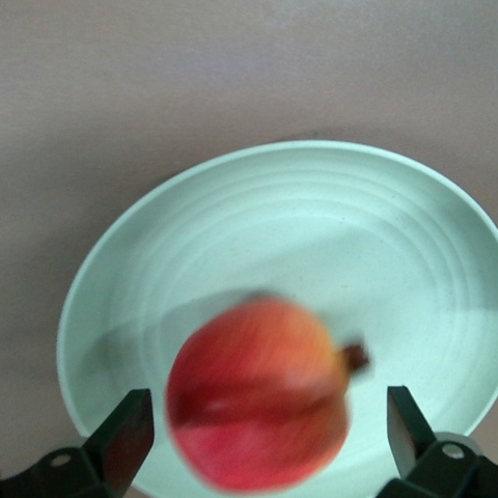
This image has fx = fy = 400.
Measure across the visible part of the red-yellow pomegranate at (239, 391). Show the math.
True size: about 7.8 cm
Opposite edges: (170, 373), (348, 421)
Size in the image = sqrt((348 - 170)^2 + (421 - 373)^2) = 184 px
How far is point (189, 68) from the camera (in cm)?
16.0
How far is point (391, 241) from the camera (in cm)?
19.3
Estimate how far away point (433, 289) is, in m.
0.20
